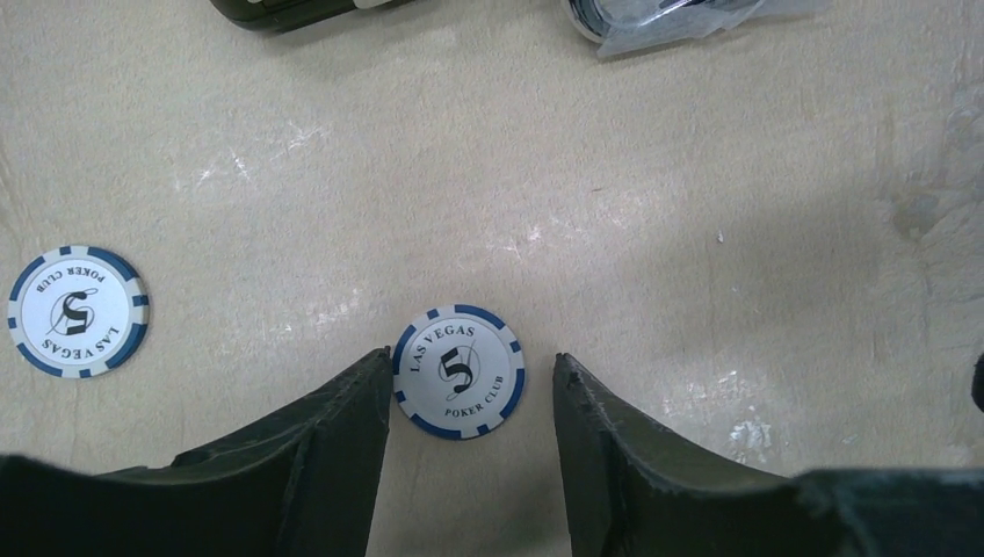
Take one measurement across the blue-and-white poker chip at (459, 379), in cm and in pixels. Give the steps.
Actual size ~ 4.0 cm
Edge pixels: (459, 305), (459, 439)
Apparent size = 439 - 305 = 134 px
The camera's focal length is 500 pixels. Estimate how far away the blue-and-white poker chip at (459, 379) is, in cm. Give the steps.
Depth = focal length * actual size / apparent size = 500 * 4.0 / 134 = 14.9 cm
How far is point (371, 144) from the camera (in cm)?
15.3
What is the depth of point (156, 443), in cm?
15.0
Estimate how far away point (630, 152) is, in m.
0.154
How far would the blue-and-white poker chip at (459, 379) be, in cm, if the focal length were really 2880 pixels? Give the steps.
Depth = focal length * actual size / apparent size = 2880 * 4.0 / 134 = 86.0 cm
